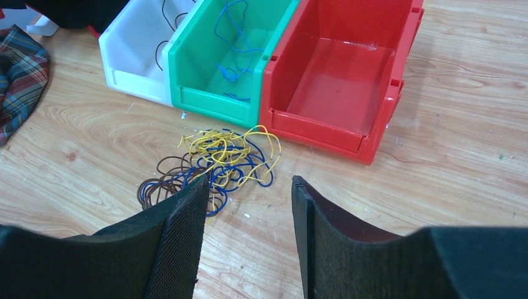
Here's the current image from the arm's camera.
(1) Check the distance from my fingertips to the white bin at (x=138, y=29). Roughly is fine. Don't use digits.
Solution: Three hundred forty-seven millimetres
